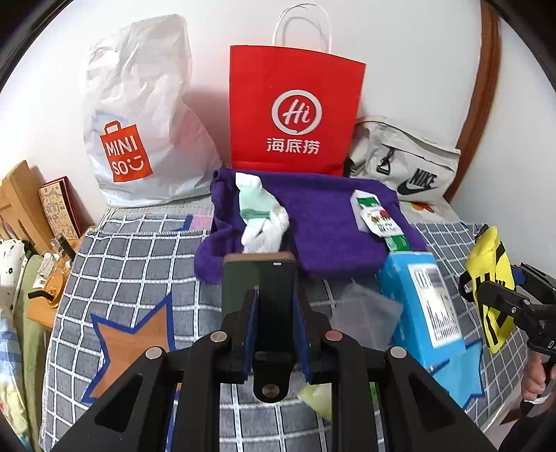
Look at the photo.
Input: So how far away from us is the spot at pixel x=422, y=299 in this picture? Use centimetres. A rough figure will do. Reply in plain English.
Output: That's 21 cm.
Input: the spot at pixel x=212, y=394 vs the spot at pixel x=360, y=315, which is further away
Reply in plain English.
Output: The spot at pixel x=360, y=315 is further away.
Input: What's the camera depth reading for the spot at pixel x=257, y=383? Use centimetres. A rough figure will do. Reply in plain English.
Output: About 10 cm.
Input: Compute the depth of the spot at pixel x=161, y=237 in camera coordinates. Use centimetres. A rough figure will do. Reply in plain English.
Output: Maybe 31 cm.
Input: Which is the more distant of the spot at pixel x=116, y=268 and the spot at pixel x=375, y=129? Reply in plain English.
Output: The spot at pixel x=375, y=129 is deeper.
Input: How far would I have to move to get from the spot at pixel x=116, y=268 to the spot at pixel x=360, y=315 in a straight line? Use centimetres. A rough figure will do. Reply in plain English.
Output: Straight line: 36 cm.
